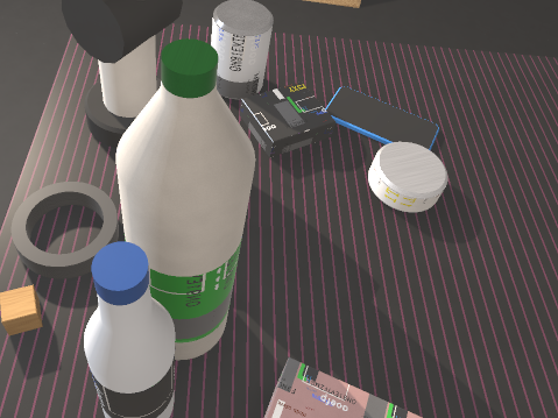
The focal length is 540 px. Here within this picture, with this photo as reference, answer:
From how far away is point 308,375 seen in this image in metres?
0.433

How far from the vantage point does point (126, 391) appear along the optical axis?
36.2 centimetres

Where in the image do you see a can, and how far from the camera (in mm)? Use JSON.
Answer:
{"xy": [407, 176], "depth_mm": 627}

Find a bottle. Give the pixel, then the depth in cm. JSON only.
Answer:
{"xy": [188, 193], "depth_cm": 30.9}

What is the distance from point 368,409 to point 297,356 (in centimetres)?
10.7

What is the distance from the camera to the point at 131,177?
314mm

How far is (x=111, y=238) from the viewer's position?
1.748 feet

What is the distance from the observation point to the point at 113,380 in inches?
13.60

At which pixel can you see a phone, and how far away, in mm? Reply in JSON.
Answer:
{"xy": [380, 119], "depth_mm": 717}

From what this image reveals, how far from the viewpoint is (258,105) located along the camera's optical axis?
66.8 cm

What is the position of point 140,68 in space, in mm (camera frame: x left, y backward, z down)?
(149, -564, -152)

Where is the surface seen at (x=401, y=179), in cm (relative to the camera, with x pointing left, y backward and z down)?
(-13.5, -62.3, -3.4)

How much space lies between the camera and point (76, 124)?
0.643 metres

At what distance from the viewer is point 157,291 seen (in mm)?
398
